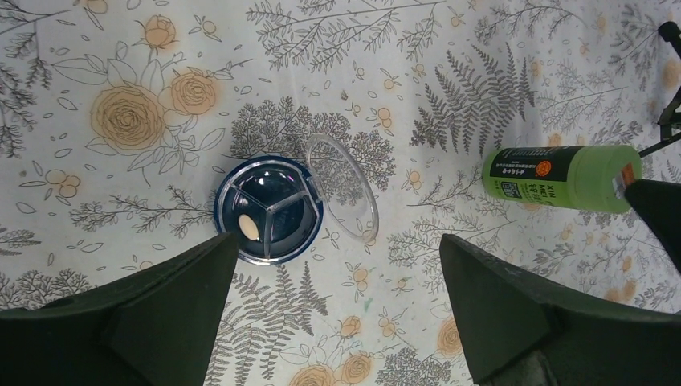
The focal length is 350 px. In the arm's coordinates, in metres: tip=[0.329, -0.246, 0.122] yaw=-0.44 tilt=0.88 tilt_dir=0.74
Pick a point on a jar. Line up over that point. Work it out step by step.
Jar: at (269, 211)
Going straight down, the gripper lands at: (277, 212)
Offset right in the picture ≈ -0.006 m
Offset up in the picture ≈ 0.001 m
Picture right, in the arm's axes = (cos(yaw), sin(yaw)) = (cos(-0.44), sin(-0.44)) = (0.905, -0.426)
Picture up, in the arm's axes = (-sin(yaw), cos(yaw)) = (0.426, 0.905)
Move = offset right × picture right + offset up × picture up = -0.006 × (0.905, -0.426) + 0.001 × (0.426, 0.905) = (-0.005, 0.003) m
New position = tip + move = (0.329, -0.246) + (-0.005, 0.003) = (0.324, -0.243) m
Length of the move = √((-0.005)² + 0.003²) = 0.006 m
Already lined up (within 0.02 m)? 0.006 < 0.02, so yes
